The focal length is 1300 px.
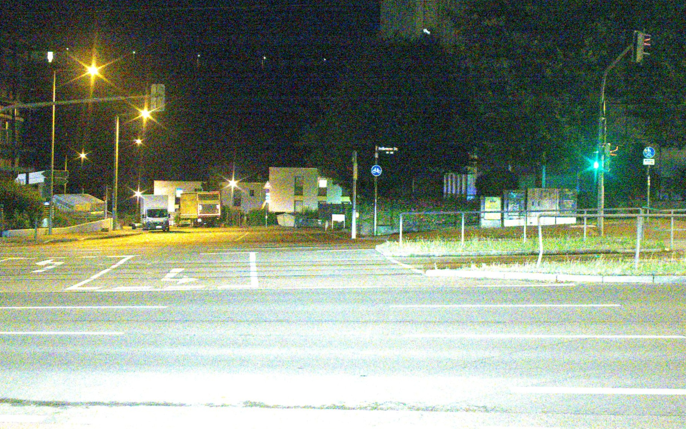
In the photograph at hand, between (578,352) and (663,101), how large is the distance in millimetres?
40426

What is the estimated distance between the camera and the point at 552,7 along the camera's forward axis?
4980 centimetres

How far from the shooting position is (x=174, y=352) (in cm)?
1267

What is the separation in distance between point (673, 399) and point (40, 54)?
72.0 meters

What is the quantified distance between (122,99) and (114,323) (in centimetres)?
3469

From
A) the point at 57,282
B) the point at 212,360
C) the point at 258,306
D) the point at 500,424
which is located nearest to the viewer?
the point at 500,424

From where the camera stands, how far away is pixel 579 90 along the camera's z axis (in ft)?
169

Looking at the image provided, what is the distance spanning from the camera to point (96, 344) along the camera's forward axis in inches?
527

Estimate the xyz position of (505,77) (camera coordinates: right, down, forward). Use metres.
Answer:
(6.02, -5.05, 48.38)

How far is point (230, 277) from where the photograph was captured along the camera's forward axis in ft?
77.8

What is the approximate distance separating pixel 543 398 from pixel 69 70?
2272 inches

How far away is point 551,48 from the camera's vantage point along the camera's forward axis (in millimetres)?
49048

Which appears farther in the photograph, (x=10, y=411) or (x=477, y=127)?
(x=477, y=127)

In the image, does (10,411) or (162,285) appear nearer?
(10,411)

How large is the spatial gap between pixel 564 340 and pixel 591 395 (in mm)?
3552

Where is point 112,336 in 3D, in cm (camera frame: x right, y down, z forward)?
(-248, 130, 1394)

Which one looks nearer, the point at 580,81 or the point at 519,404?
the point at 519,404

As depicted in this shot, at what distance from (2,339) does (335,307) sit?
5.09 metres

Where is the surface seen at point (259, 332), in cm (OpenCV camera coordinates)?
(-94, 131, 1461)

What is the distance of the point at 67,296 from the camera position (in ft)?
64.6

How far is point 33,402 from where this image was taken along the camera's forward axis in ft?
31.8

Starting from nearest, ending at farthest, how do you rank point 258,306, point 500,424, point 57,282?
point 500,424 < point 258,306 < point 57,282

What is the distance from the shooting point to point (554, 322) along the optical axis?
15497 mm
